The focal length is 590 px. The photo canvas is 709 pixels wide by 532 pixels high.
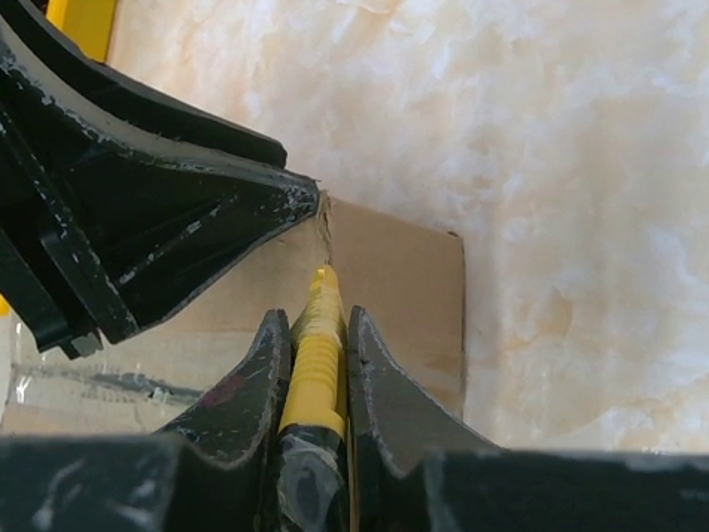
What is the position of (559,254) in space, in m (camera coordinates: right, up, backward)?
(0.092, 0.005, -0.263)

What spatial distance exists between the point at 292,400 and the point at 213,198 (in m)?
0.112

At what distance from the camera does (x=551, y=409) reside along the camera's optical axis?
0.258 metres

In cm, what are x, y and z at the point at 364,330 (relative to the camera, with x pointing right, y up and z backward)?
(0.2, -1.4, -12.7)

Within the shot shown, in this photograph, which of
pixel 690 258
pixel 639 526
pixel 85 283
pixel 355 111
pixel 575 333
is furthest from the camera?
pixel 355 111

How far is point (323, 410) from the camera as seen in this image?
0.088m

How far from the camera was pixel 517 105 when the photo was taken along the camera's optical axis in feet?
0.929

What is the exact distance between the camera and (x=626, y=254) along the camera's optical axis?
0.805ft

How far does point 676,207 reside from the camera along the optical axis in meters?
0.235

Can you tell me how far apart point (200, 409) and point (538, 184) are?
0.731 feet

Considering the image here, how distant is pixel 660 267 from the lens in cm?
23.6

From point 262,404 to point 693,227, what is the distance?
20.9 cm

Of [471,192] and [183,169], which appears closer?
[183,169]

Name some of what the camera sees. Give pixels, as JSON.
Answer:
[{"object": "glossy clear tape", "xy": [106, 383]}]

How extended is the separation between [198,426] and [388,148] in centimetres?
26.9

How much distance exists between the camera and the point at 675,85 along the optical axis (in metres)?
0.240

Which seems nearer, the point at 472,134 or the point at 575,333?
the point at 575,333

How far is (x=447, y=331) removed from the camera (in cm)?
27.5
